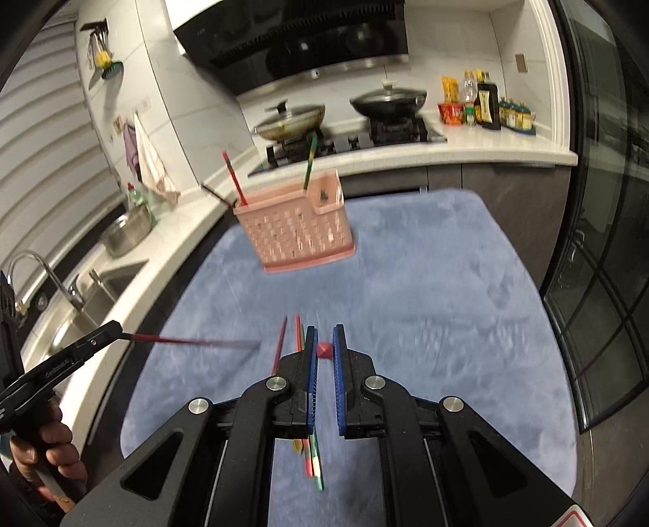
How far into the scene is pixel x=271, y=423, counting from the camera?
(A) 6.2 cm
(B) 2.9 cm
(A) 6.2 cm
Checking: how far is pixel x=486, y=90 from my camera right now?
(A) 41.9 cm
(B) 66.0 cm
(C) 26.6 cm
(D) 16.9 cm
(B) 66.0 cm
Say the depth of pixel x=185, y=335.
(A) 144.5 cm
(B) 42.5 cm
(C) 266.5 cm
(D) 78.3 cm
(B) 42.5 cm
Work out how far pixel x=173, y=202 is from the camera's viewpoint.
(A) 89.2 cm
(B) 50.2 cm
(A) 89.2 cm
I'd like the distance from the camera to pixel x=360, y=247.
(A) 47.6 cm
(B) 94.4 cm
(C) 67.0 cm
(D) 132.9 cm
(A) 47.6 cm
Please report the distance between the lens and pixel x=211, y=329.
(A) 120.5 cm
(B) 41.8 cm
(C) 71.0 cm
(B) 41.8 cm
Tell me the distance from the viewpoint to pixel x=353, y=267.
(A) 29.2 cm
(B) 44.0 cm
(B) 44.0 cm
